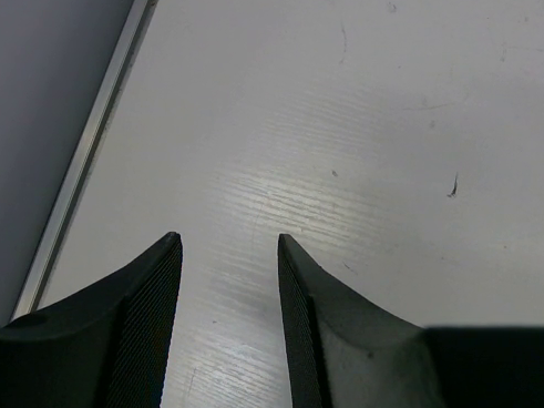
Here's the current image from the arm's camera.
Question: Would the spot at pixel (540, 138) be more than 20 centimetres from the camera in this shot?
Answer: yes

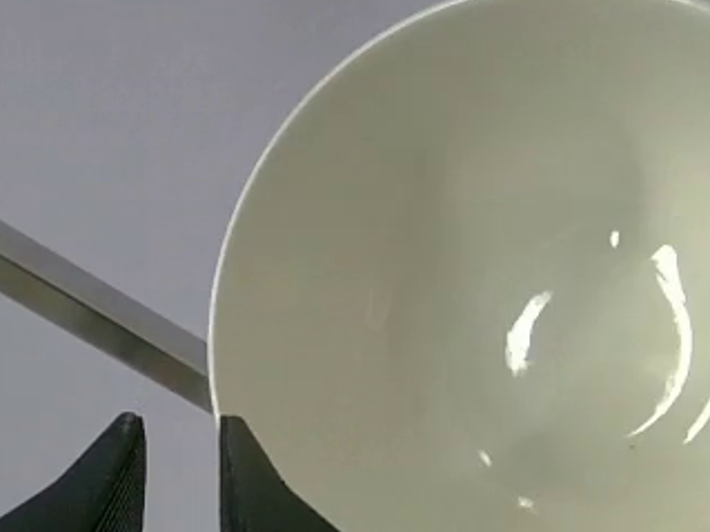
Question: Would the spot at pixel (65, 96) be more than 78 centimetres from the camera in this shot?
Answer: no

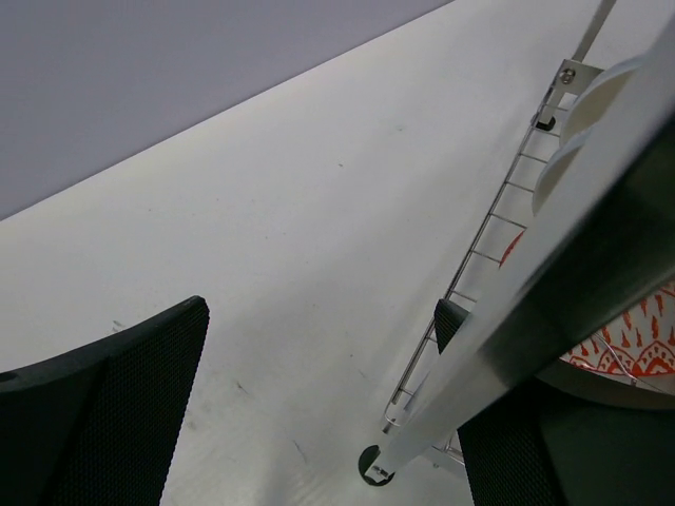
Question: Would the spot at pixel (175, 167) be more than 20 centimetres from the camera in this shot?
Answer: yes

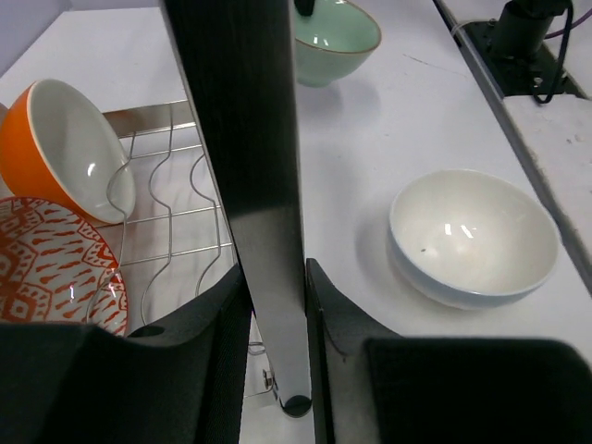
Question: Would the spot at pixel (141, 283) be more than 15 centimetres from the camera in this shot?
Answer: yes

